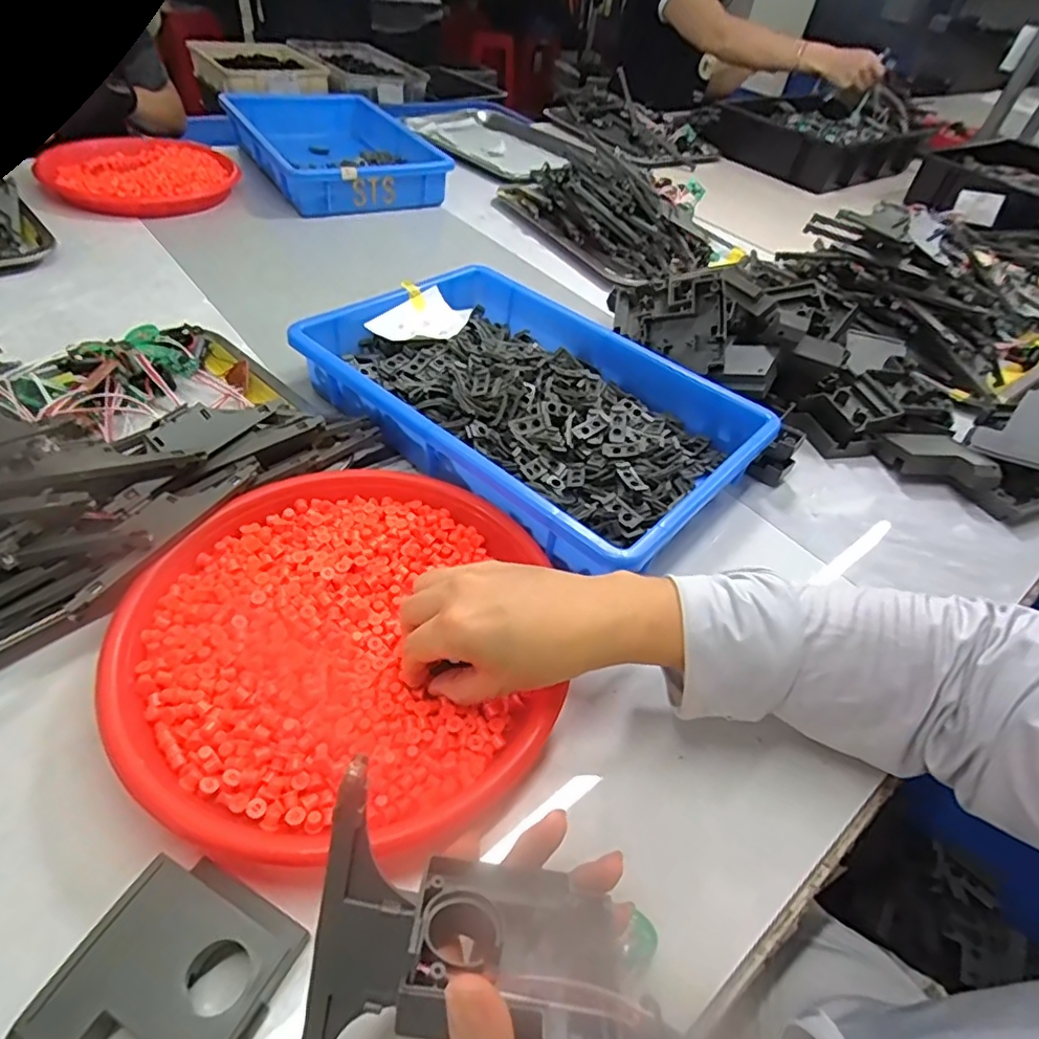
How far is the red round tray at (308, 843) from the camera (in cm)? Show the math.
Edges: (94, 684), (568, 684)
True size ≈ 28.6 cm
Size in the image = 568 − 94 = 474 px
Focal length ≈ 590 px
Depth = focal length × true size / size in the image = 590 × 28.6 / 474 = 35.6 cm
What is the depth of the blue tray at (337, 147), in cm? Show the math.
Edges: (250, 157), (452, 159)
True size ≈ 32.6 cm
Size in the image = √((452 − 250)² + (159 − 157)²) = 202 px
Depth = focal length × true size / size in the image = 590 × 32.6 / 202 = 95.2 cm
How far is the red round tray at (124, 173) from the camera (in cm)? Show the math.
Edges: (34, 177), (240, 177)
True size ≈ 28.3 cm
Size in the image = 240 − 34 = 206 px
Depth = focal length × true size / size in the image = 590 × 28.3 / 206 = 81.1 cm
